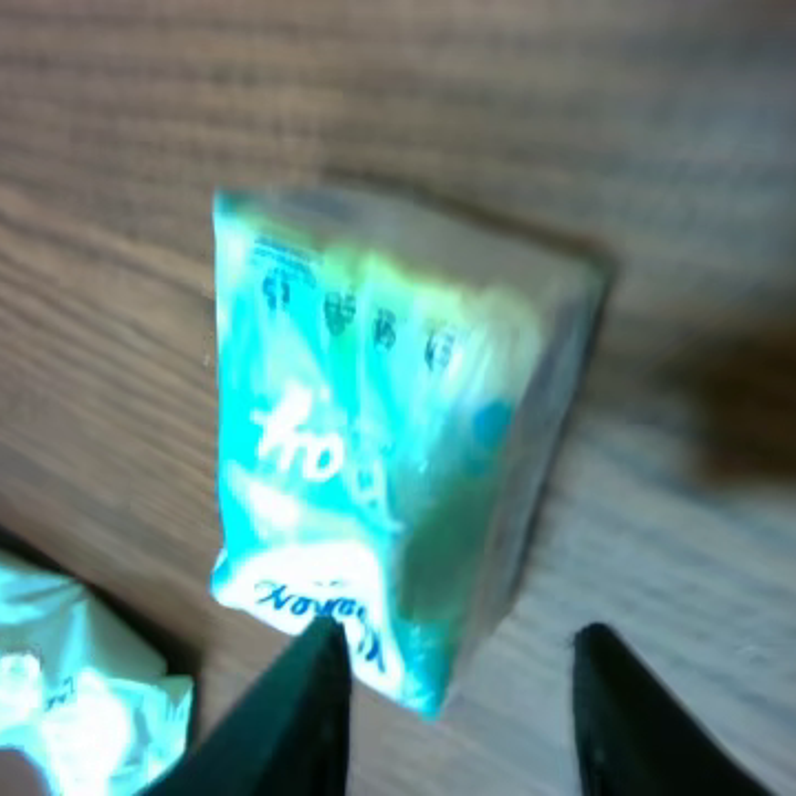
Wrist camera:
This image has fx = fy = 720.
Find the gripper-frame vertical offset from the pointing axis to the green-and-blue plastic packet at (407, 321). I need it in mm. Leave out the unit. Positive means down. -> -44
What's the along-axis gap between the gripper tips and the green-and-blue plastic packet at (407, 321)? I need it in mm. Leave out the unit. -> 8
